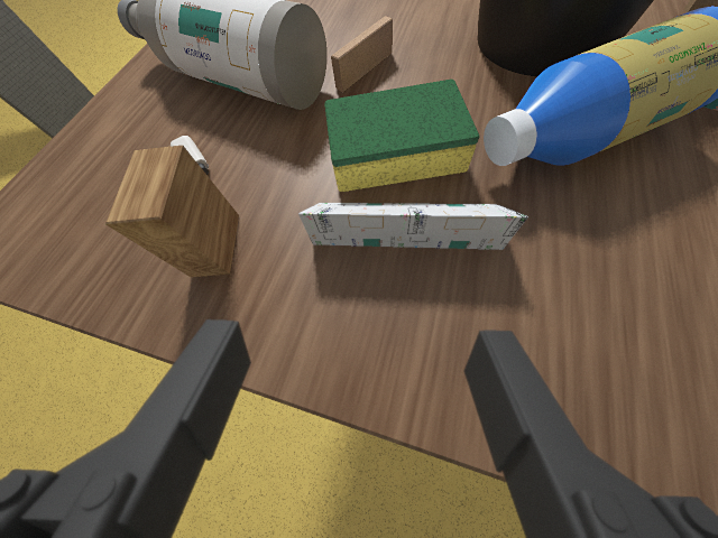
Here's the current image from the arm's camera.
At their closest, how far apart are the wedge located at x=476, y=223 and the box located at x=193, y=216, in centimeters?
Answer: 5.6 cm
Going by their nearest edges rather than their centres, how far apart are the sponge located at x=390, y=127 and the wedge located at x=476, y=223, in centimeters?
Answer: 0.9 cm
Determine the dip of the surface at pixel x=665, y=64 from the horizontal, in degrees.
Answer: 29 deg
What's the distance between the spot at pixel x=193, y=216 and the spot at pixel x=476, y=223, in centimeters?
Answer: 15.6 cm
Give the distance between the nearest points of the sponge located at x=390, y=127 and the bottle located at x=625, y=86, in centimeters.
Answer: 0.6 cm
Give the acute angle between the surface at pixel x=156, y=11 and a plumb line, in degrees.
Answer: 49 deg
